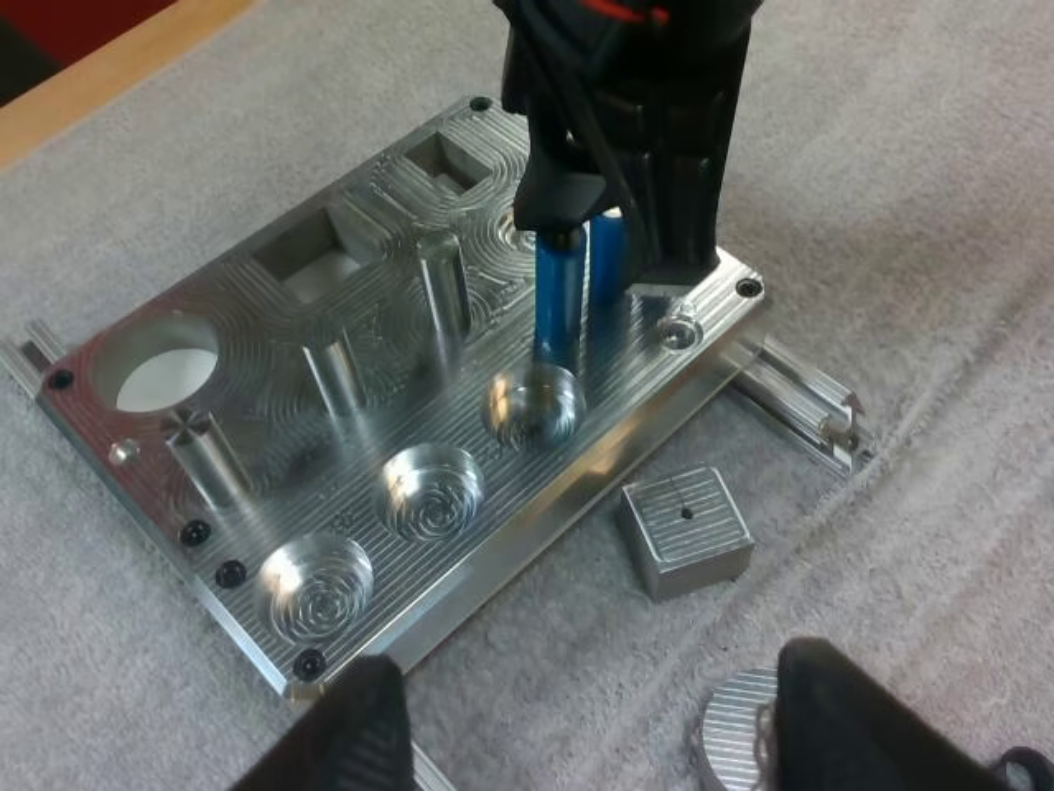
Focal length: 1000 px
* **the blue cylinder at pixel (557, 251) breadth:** 1.7cm
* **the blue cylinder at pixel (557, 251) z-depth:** 35.3cm
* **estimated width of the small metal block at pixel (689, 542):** 4.4cm
